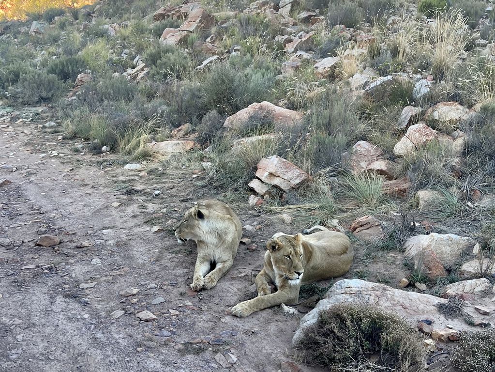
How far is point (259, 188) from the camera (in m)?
7.537
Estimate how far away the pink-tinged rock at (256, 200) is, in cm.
737.5
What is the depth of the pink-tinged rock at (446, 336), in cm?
400.8
